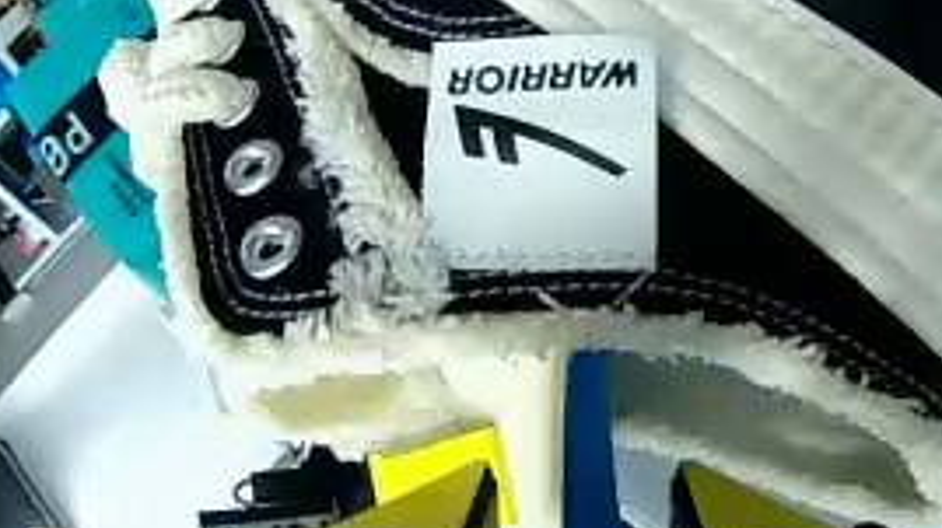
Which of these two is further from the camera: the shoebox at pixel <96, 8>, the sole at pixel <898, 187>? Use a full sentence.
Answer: Between the shoebox at pixel <96, 8> and the sole at pixel <898, 187>, the one lying at greater depth is the shoebox.
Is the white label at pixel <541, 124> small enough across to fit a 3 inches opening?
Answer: yes
